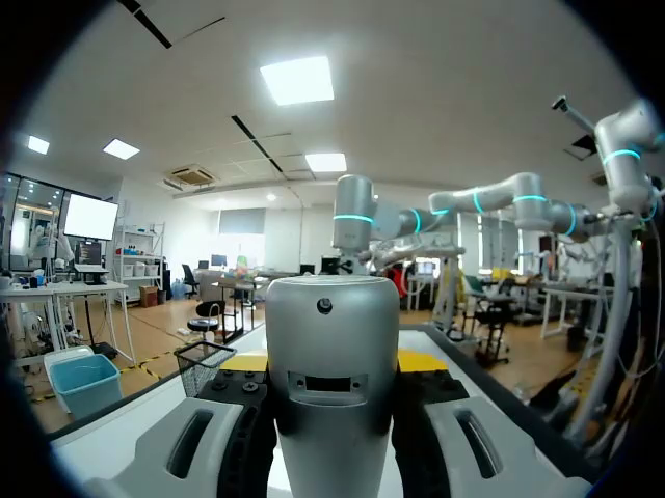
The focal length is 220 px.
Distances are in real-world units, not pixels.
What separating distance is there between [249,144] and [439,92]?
2498 millimetres

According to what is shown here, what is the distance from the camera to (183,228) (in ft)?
14.801

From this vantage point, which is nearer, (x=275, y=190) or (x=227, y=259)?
(x=275, y=190)

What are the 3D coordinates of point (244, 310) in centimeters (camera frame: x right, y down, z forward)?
(-166.5, 97.1, 362.3)

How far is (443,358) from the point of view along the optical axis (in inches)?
19.15

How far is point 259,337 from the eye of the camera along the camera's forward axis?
620 millimetres

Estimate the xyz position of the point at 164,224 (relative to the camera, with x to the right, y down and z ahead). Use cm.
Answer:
(-379.5, -70.7, 370.3)

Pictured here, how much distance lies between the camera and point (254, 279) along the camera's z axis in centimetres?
246.0

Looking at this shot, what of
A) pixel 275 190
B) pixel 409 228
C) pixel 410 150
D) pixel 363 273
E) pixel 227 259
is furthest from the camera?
pixel 227 259

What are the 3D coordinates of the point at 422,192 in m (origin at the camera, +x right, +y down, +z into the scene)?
(1.740, -1.322, 4.153)

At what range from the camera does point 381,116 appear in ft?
6.817

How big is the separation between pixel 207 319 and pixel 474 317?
2950 millimetres

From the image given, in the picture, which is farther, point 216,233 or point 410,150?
point 216,233

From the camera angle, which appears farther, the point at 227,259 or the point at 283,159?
the point at 227,259

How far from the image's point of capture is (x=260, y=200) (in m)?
4.844

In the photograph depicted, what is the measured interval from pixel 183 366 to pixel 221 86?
232.7cm

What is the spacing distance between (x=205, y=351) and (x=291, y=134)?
2832 millimetres

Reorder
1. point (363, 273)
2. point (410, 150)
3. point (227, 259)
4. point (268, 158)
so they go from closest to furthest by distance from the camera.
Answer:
point (363, 273) → point (410, 150) → point (268, 158) → point (227, 259)

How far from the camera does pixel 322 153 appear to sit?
9.970 feet

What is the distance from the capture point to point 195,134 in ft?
6.948

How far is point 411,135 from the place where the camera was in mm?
2387

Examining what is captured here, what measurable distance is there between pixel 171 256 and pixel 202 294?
140.9cm

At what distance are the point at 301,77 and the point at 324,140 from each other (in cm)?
127.0
